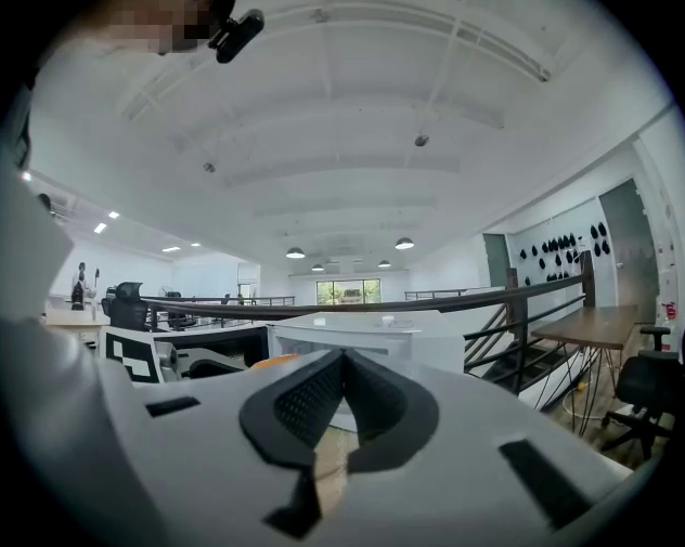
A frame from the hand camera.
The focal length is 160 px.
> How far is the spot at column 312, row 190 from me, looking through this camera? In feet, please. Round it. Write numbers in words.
Twelve feet
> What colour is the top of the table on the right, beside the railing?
Brown
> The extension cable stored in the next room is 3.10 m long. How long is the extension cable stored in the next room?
The extension cable is 3.10 m long.
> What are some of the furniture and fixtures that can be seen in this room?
Office chairs, tables, railings, hanging lamps, a window
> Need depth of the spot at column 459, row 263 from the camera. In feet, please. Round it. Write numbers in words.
Thirteen feet
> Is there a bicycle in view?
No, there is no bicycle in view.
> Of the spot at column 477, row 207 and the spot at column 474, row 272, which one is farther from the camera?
The spot at column 474, row 272
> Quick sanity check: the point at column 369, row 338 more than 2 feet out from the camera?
Nope
